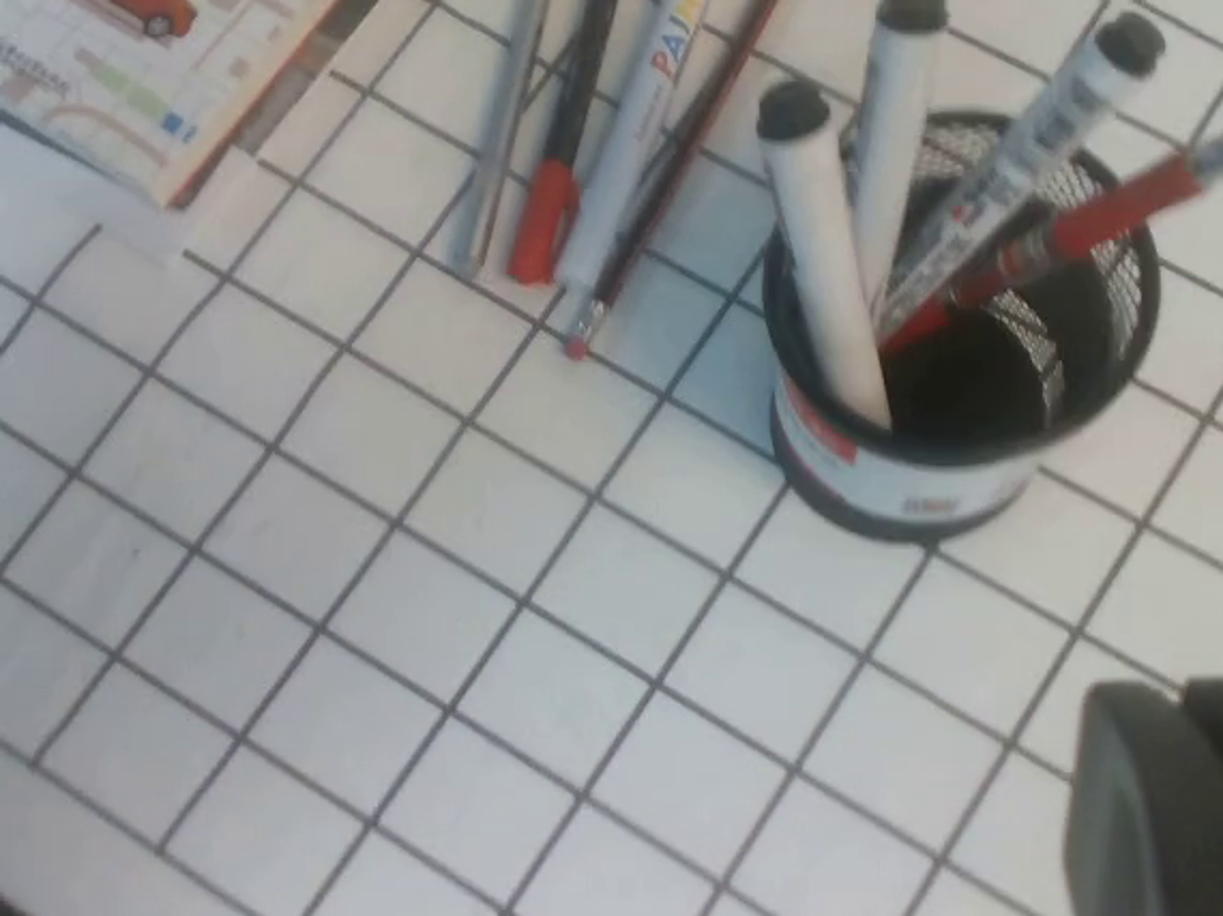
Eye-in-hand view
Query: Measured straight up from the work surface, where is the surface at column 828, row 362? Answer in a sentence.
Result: Measured up from the work surface, the surface at column 828, row 362 is at 8.1 cm.
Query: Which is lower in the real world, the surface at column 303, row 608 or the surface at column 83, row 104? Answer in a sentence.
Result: The one that's lower is the surface at column 303, row 608.
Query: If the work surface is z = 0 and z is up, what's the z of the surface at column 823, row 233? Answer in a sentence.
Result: Relative to the work surface, the height of the surface at column 823, row 233 is 11.5 cm.
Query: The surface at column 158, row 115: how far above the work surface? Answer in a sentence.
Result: Relative to the work surface, the height of the surface at column 158, row 115 is 2.0 cm.
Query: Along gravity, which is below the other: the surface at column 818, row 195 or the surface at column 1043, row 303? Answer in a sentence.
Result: The one that's lower is the surface at column 1043, row 303.
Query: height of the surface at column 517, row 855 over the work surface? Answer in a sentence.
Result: The surface at column 517, row 855 is 0.0 cm above the work surface.
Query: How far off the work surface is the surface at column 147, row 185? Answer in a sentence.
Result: The surface at column 147, row 185 is 1.7 cm above the work surface.
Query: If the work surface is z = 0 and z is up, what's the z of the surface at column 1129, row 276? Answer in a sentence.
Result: The surface at column 1129, row 276 is 8.2 cm above the work surface.
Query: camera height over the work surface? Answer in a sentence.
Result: The lens's height over the work surface is 38.0 cm.
